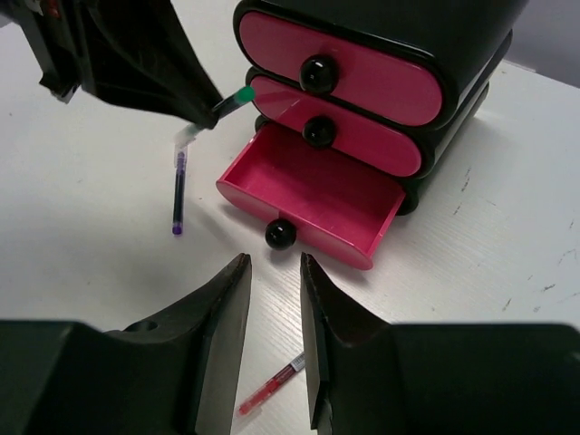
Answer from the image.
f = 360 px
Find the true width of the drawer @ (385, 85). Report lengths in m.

0.038 metres

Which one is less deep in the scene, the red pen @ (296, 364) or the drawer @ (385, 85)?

the drawer

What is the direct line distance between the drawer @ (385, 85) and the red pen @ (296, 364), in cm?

23.3 centimetres

